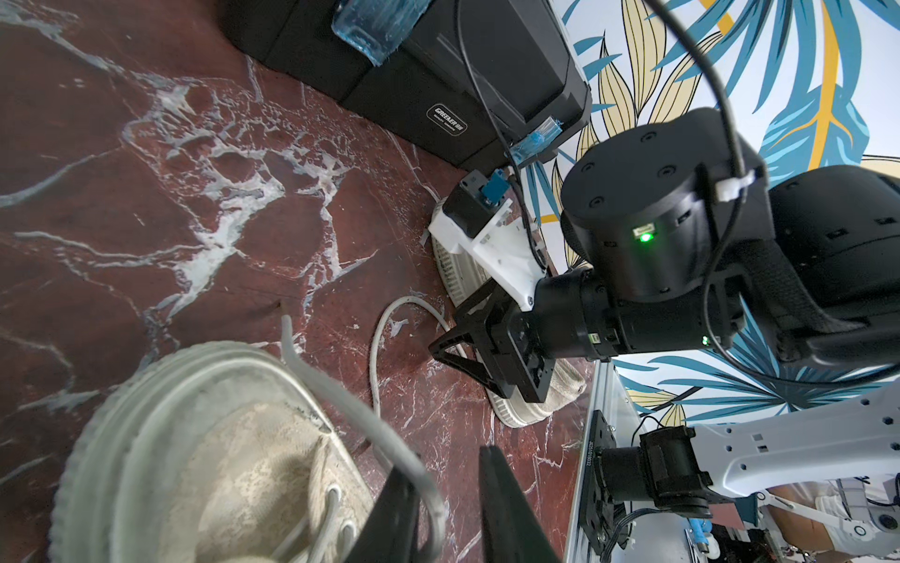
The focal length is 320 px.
left/right shift for the shoe @ (211, 467) = left: 9 cm
TCP vertical move in camera frame for the black toolbox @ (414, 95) = up
the black toolbox lateral offset from jaws = left: 3 cm
